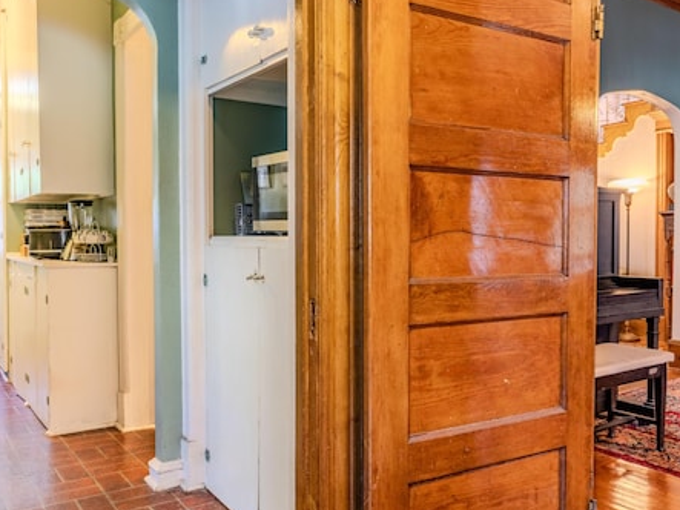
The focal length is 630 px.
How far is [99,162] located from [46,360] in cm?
128

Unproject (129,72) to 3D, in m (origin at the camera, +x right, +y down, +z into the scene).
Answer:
(-1.27, -1.11, 3.96)

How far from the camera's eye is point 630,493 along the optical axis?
2725 millimetres

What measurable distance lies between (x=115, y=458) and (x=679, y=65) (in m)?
5.00

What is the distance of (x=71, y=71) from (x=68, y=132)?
0.38 metres

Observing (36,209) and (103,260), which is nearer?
(103,260)

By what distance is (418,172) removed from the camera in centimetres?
155

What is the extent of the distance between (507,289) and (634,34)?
3873 mm

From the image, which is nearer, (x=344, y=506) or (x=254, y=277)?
(x=344, y=506)

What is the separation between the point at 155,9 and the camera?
308 centimetres

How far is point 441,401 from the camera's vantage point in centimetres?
160

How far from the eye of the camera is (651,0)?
4694mm

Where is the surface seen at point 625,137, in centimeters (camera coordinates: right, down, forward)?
(338, -139, 713)

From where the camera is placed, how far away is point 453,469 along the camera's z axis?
160 centimetres

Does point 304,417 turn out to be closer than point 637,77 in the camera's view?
Yes

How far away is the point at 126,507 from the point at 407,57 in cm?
235

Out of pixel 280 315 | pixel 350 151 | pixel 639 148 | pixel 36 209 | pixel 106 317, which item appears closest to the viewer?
pixel 350 151

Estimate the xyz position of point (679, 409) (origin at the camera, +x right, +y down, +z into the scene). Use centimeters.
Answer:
(226, 103, 398)

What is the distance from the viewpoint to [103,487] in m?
3.09

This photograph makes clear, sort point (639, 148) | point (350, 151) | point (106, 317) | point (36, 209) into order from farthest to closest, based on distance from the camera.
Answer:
point (639, 148) > point (36, 209) > point (106, 317) > point (350, 151)

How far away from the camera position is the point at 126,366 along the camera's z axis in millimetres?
4005

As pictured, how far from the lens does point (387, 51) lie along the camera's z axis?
1.49 meters

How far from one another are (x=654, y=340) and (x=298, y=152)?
3507 mm
